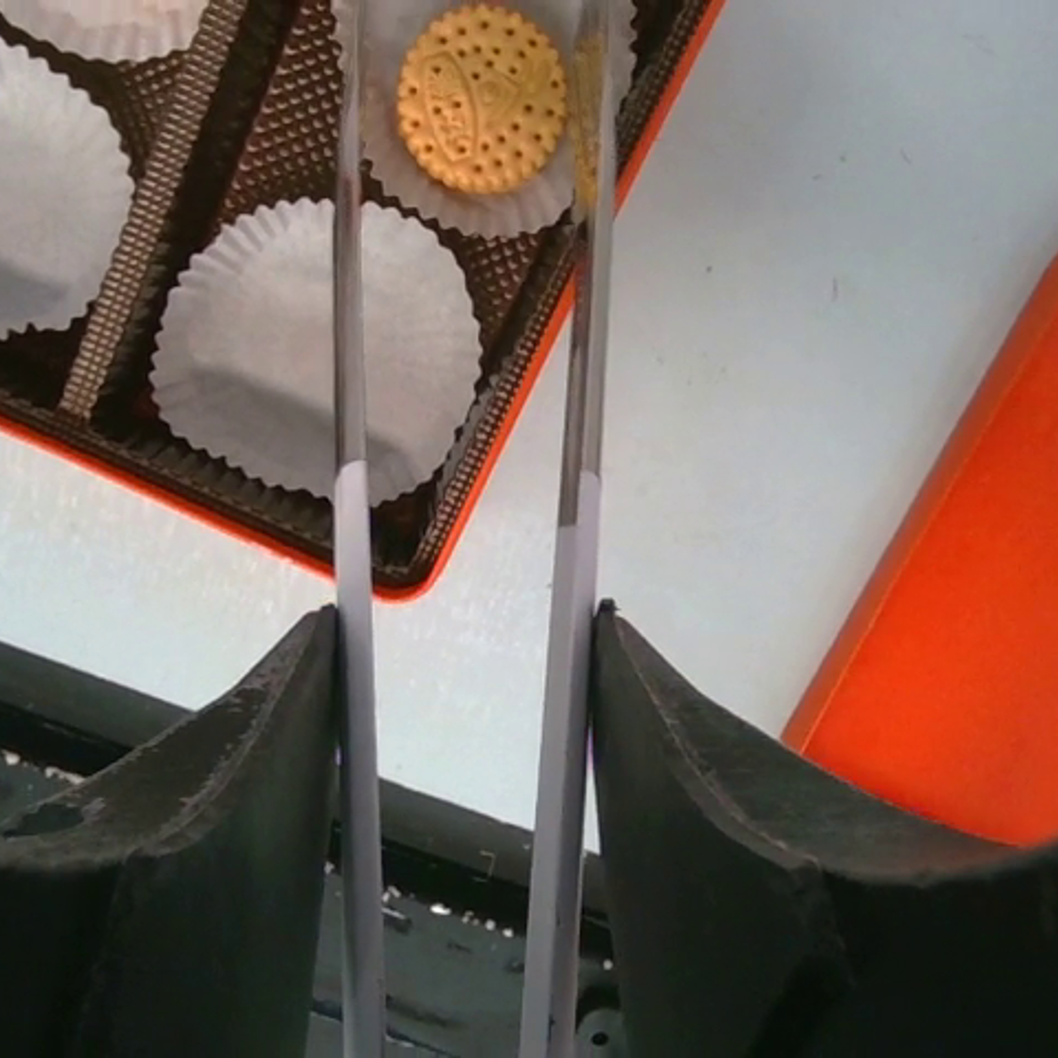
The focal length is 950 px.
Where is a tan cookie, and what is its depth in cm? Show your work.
Pixel: (479, 78)
Edge pixels: (400, 99), (565, 99)
Apparent span = 565 − 400 = 165 px
Actual span ≈ 4.5 cm
Distance from the camera = focal length × actual span / apparent span = 950 × 4.5 / 165 = 25.9 cm
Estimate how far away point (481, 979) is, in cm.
35.7
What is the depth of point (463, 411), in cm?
28.2
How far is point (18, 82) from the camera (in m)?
0.26
